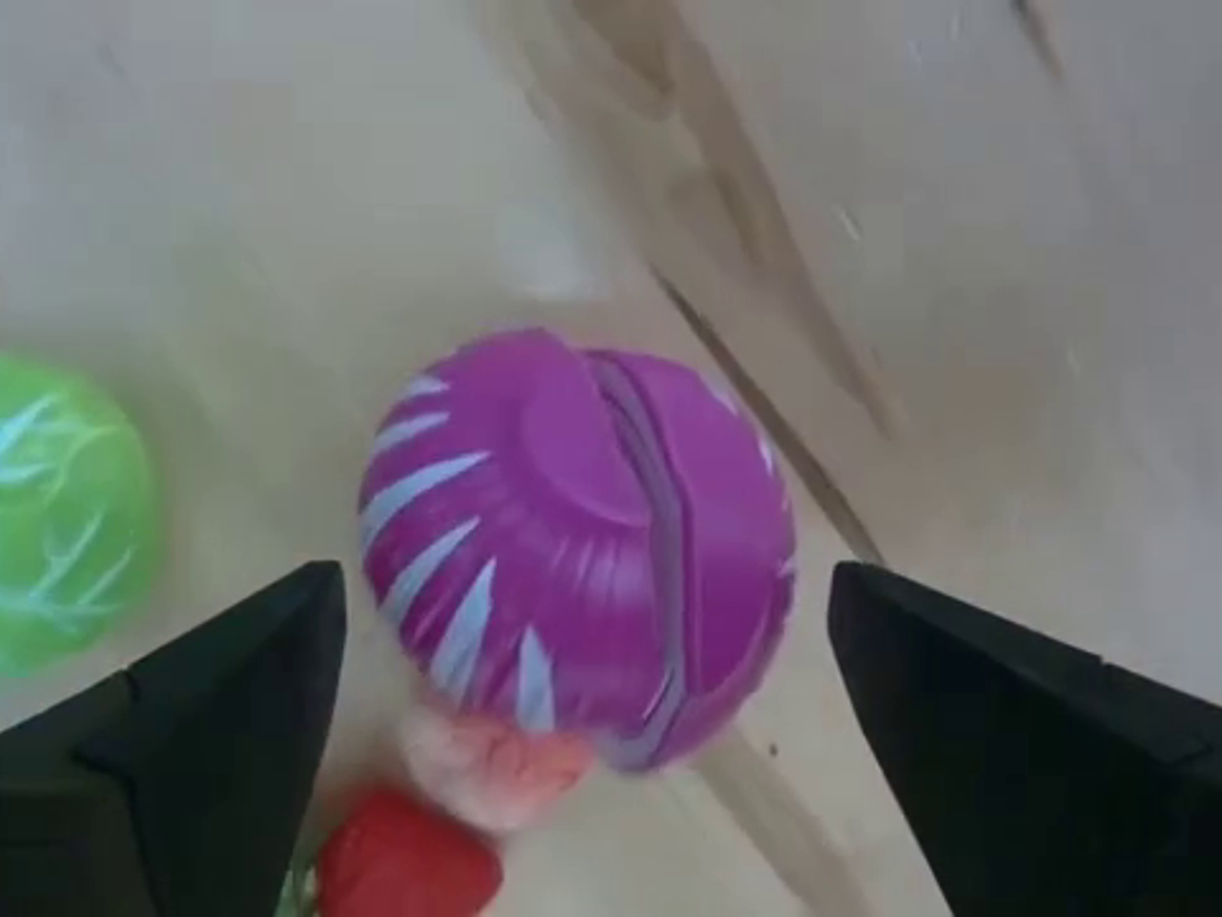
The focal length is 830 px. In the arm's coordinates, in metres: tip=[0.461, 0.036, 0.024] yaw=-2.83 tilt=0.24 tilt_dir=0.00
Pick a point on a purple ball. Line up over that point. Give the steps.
Purple ball: pixel (576, 541)
Going straight down, the gripper lands at: (614, 602)
Gap right in the image ≈ -0.002 m
Gap up in the image ≈ 0.014 m
Image right, in the arm's axes = (cos(yaw), sin(yaw)) = (cos(-2.83), sin(-2.83)) = (-0.952, -0.307)
Image up, in the arm's axes = (-sin(yaw), cos(yaw)) = (0.307, -0.952)
Move = gap right × image right + gap up × image up = -0.002 × (-0.952, -0.307) + 0.014 × (0.307, -0.952) = (0.006, -0.013) m
New position = tip + move = (0.461, 0.036) + (0.006, -0.013) = (0.467, 0.023) m
Distance to move = √(0.006² + (-0.013)²) = 0.014 m
Lined up to begin with (within 0.02 m)? 0.014 < 0.02, so yes
